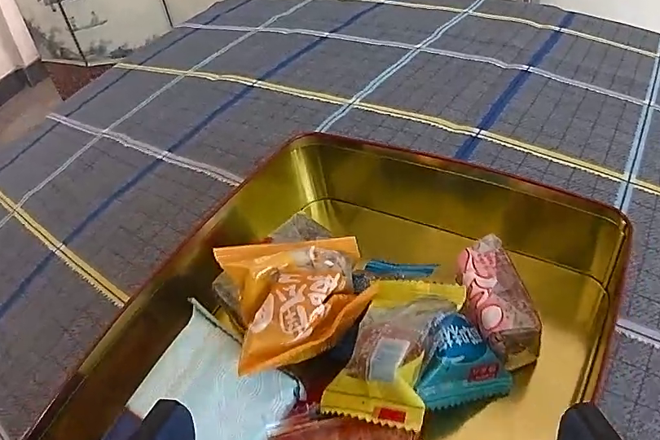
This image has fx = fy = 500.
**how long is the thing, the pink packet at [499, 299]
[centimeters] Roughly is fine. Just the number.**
6

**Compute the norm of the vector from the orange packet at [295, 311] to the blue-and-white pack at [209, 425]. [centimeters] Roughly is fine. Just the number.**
5

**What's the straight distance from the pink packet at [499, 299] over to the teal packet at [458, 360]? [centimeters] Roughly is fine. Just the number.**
3

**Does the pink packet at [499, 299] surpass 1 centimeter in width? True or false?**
true

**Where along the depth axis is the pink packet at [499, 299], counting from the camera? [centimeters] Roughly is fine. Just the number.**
19

